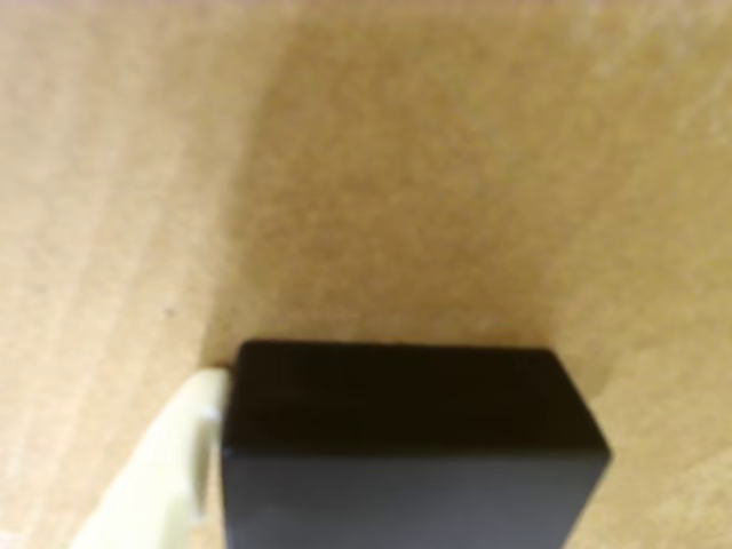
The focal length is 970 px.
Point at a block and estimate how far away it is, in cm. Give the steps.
Location: (412, 439)
Endpoints: (223, 444), (606, 444)
Apparent span = 606 - 223 = 383 px
Real span ≈ 3.9 cm
Depth = focal length * real span / apparent span = 970 * 3.9 / 383 = 9.9 cm
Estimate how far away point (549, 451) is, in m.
0.10
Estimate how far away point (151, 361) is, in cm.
10.8
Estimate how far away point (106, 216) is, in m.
0.10
